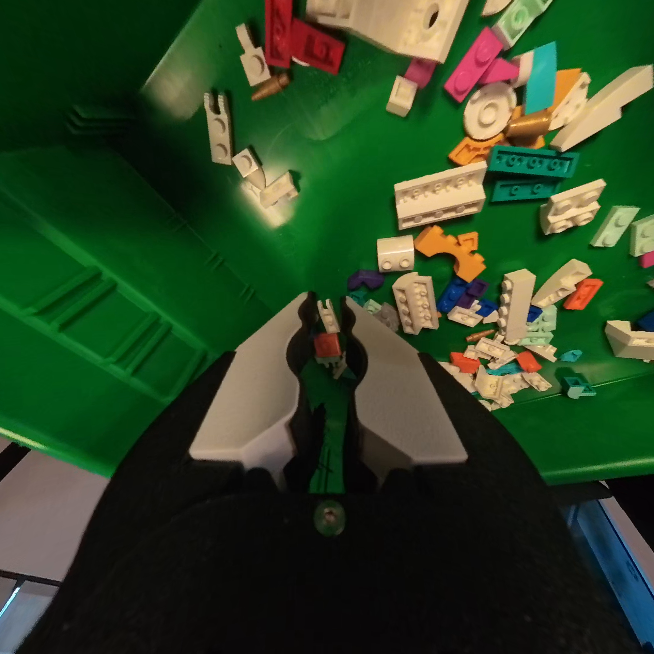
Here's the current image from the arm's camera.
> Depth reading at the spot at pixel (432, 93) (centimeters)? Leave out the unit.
9.5
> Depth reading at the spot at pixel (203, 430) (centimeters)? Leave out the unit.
6.9
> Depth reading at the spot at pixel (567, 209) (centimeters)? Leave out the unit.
10.5
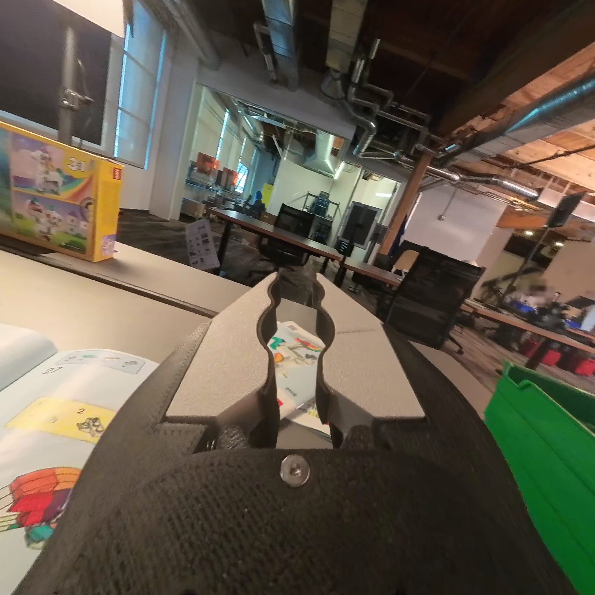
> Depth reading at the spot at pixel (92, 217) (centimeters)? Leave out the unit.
34.0
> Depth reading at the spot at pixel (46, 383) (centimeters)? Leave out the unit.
16.0
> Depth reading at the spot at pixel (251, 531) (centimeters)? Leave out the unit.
4.2
